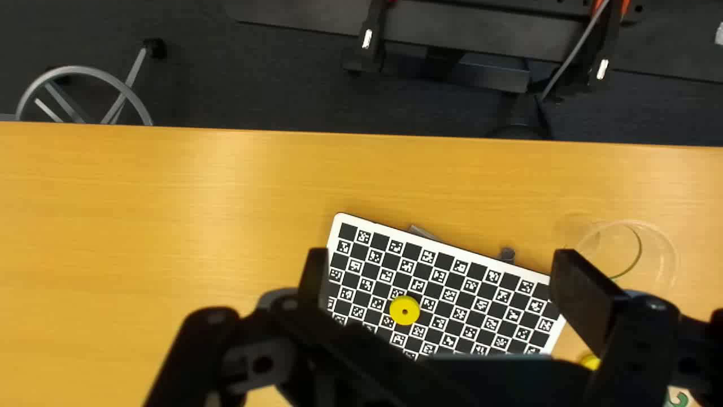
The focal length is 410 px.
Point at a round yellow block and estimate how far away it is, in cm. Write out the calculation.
Position in the image: (404, 310)
Opposite edges: (389, 310), (420, 310)
Apparent size = 420 − 389 = 31 px
True size ≈ 3.8 cm
Depth = focal length × true size ÷ apparent size = 410 × 3.8 ÷ 31 = 50.3 cm
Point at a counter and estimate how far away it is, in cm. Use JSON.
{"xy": [140, 237], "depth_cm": 55.3}
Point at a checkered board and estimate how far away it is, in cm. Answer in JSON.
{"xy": [479, 306], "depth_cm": 50.4}
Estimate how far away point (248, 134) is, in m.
0.504
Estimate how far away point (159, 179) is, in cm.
53.2
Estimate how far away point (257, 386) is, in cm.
11.4
